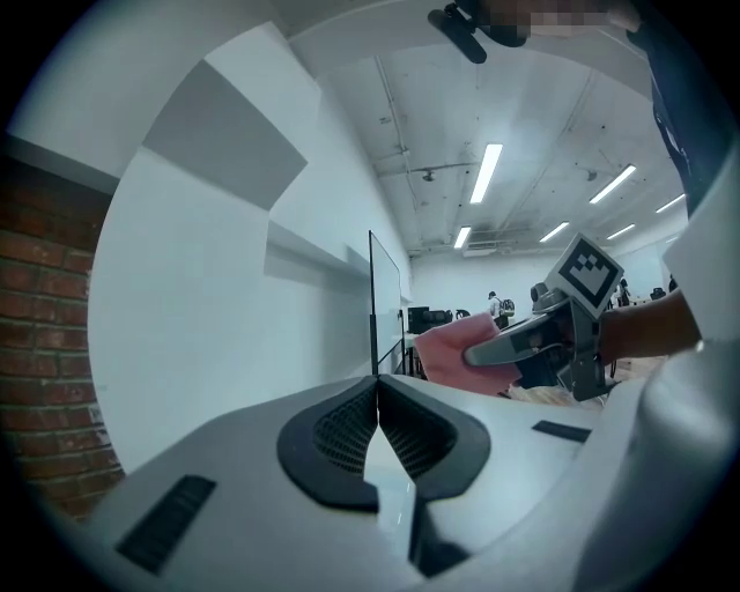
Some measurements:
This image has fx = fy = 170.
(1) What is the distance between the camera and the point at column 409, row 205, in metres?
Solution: 3.10m.
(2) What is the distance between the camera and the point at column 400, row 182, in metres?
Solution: 2.46m.
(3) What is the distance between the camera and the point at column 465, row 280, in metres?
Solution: 4.83m.
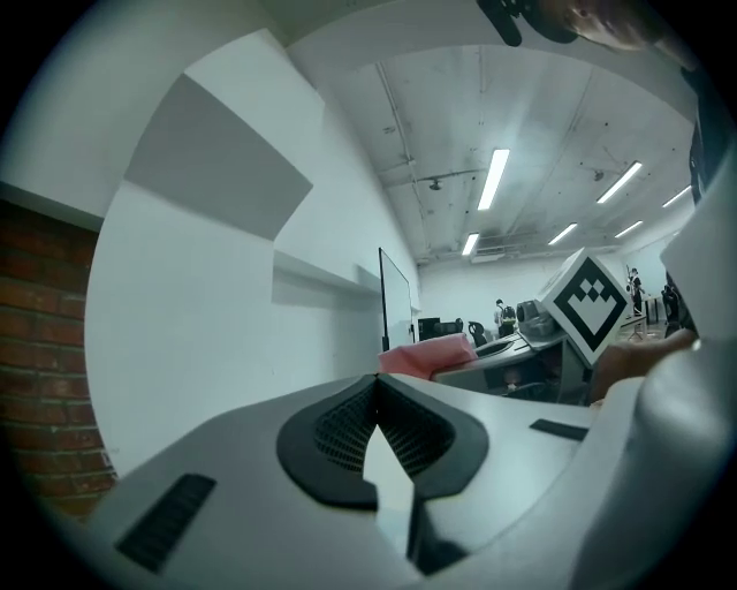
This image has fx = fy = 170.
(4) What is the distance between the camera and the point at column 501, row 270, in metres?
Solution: 4.51m.
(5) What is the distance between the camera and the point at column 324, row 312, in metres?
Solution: 0.97m.
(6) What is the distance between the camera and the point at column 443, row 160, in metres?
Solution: 1.86m.
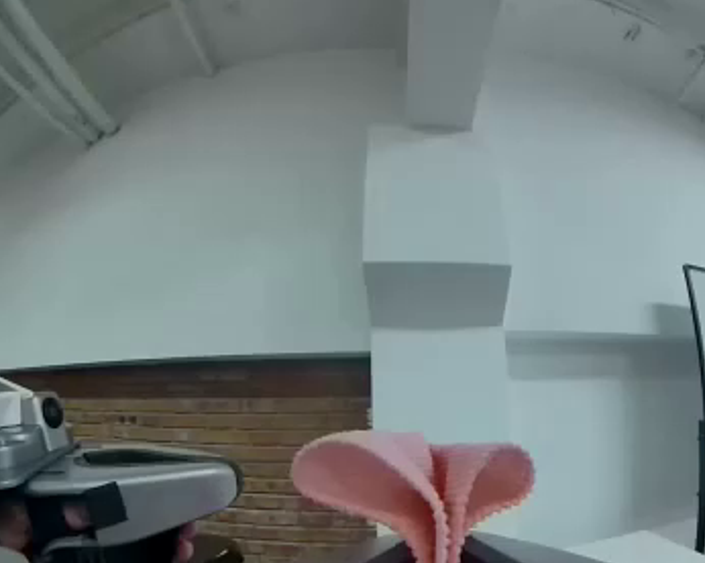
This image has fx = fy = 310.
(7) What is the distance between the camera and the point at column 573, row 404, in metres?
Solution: 0.86m.
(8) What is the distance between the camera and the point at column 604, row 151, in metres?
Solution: 1.14m.
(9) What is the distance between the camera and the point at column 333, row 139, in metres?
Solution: 1.31m.
